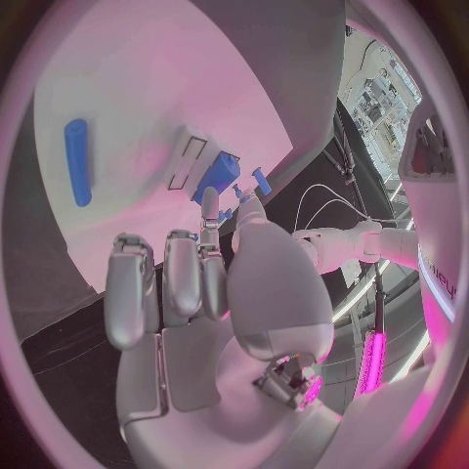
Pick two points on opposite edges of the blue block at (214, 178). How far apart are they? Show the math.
True size ≈ 2.5 cm
Endpoints: (205, 172), (226, 187)
Apparent size = sqrt((226 - 205)^2 + (187 - 172)^2) = 26 px
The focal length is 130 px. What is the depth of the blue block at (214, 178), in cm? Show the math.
Depth = focal length * true size / apparent size = 130 * 2.5 / 26 = 12.5 cm
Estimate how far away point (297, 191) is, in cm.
66.2
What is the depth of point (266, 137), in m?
0.175
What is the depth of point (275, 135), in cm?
18.3
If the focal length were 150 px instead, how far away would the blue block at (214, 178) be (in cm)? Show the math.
Depth = focal length * true size / apparent size = 150 * 2.5 / 26 = 14.4 cm
